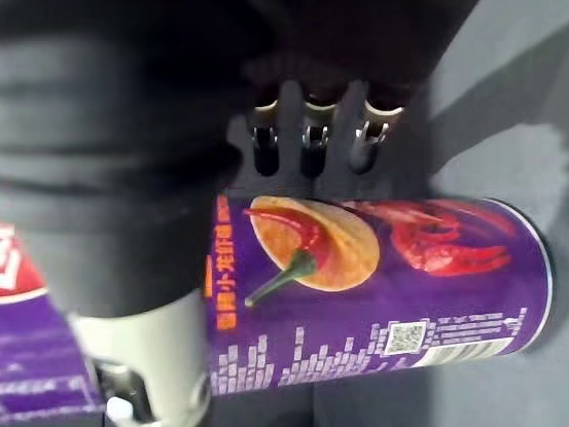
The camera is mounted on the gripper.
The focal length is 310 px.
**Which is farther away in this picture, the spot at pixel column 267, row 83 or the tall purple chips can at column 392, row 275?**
tall purple chips can at column 392, row 275

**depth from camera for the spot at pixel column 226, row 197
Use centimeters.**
9.6

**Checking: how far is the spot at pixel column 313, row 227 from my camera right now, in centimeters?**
9.6

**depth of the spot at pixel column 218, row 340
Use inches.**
3.1

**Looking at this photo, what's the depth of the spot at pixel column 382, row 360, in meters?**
0.098

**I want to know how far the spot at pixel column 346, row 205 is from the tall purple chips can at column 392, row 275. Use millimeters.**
29

